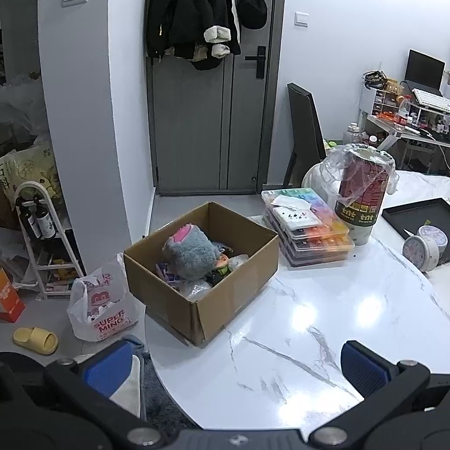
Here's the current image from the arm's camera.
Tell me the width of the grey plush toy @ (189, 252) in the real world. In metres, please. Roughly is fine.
about 0.08 metres
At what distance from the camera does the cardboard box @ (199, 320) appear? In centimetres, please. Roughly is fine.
about 41 centimetres
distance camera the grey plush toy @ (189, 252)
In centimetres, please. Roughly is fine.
about 46 centimetres
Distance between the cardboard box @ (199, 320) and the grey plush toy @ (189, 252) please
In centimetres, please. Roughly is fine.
about 10 centimetres
